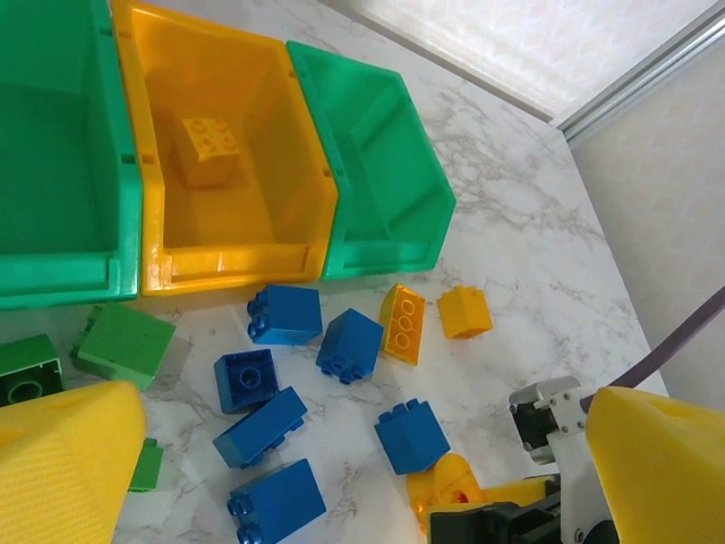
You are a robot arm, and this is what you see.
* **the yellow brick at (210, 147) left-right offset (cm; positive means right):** -11
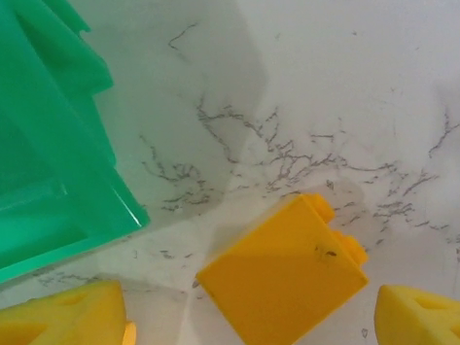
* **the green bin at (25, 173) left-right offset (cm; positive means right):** -8
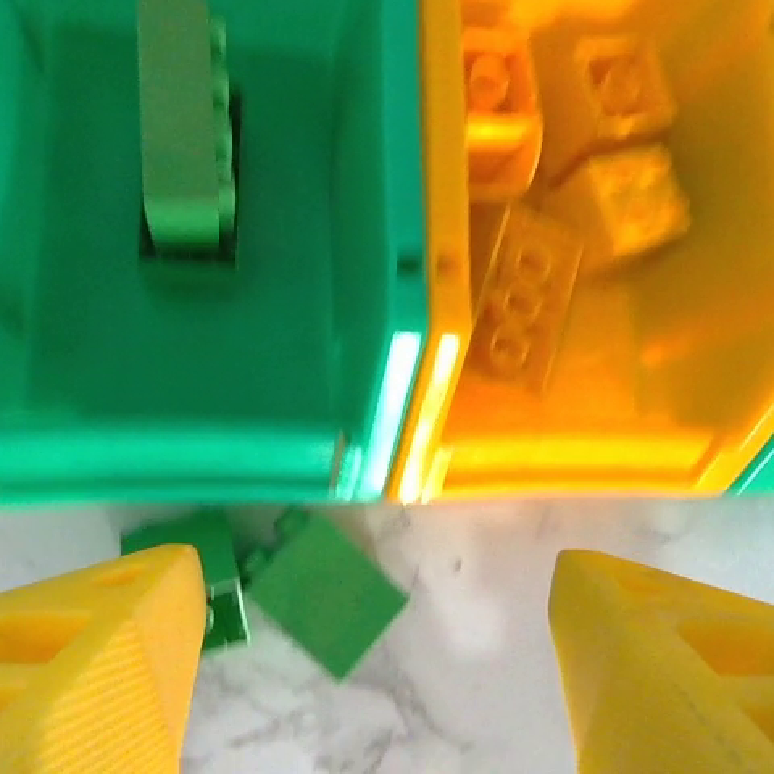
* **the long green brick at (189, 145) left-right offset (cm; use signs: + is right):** -5
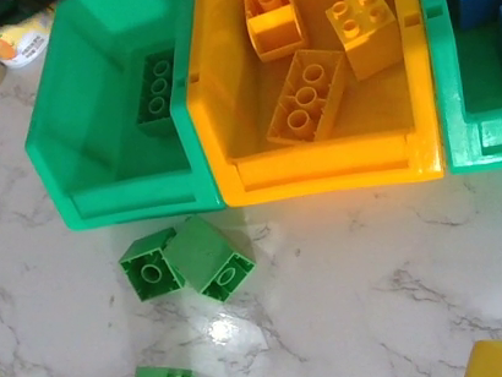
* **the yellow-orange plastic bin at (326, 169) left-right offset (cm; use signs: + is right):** 5
